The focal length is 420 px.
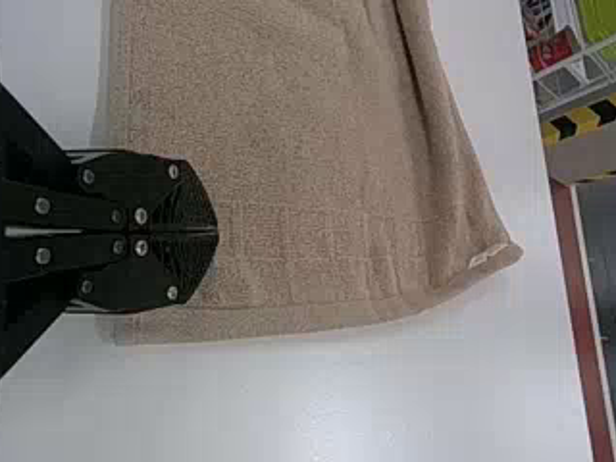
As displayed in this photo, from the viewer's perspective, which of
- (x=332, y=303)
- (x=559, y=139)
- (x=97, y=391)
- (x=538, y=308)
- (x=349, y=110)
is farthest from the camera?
(x=559, y=139)

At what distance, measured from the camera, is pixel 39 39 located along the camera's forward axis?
0.674ft

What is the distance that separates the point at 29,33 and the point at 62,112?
0.038m

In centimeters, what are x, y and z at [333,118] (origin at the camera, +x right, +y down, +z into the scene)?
(1.9, -7.9, 29.4)

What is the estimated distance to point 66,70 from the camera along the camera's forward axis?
20.9 centimetres

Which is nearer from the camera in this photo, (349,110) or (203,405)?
(203,405)

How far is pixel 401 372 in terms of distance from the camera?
0.277m

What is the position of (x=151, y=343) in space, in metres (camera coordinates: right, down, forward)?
(-0.070, 0.051, 0.198)

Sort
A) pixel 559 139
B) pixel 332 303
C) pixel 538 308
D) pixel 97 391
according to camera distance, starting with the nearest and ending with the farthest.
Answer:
pixel 97 391
pixel 332 303
pixel 538 308
pixel 559 139

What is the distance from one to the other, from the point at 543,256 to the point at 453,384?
211 mm

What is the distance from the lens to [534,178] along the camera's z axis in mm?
457

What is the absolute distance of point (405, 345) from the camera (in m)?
0.284

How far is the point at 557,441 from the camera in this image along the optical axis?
0.363 metres

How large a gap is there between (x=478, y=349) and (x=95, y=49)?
32.7 cm

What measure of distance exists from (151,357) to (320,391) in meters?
0.095

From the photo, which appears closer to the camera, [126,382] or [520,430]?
[126,382]

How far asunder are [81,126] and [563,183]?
3.057 m

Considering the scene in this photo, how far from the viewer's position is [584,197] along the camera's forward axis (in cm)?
287.4

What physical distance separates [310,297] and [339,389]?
0.057 meters

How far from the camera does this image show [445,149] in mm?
349

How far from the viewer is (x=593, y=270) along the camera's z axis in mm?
2671

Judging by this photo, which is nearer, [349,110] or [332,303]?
[332,303]

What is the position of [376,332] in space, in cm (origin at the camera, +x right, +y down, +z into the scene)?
(4.6, 6.7, 27.3)
